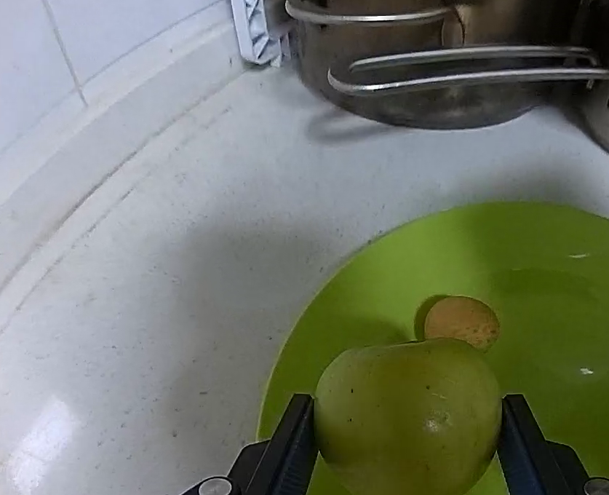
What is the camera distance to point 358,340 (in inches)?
6.66

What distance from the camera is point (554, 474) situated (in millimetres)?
69

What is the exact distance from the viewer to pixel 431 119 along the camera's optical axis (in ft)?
0.841

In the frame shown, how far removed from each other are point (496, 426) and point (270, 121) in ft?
0.804

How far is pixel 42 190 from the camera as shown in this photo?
0.246 m

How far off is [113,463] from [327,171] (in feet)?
0.610

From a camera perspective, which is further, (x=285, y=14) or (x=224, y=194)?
(x=285, y=14)

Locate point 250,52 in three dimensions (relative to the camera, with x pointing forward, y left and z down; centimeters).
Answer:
(31.2, 4.6, -14.5)

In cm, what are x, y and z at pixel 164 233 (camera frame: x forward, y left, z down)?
(24.3, 7.9, -0.9)

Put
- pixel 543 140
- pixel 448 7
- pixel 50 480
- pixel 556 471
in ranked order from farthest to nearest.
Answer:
1. pixel 543 140
2. pixel 448 7
3. pixel 50 480
4. pixel 556 471

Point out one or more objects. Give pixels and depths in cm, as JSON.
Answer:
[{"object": "white bench", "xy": [70, 349], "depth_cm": 20.6}, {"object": "small tan fruit", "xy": [462, 324], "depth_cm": 15.2}, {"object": "lime-green plate", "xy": [594, 349], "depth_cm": 15.5}, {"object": "large green fruit", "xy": [408, 433], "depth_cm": 8.9}]

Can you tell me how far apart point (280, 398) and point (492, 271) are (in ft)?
0.343

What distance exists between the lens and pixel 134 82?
27.3 cm

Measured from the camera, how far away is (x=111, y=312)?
0.216 metres

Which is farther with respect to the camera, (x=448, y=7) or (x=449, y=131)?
(x=449, y=131)

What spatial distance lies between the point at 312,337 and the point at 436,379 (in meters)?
0.078

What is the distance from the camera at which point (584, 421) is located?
0.139 m

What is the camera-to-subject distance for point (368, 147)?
0.261m
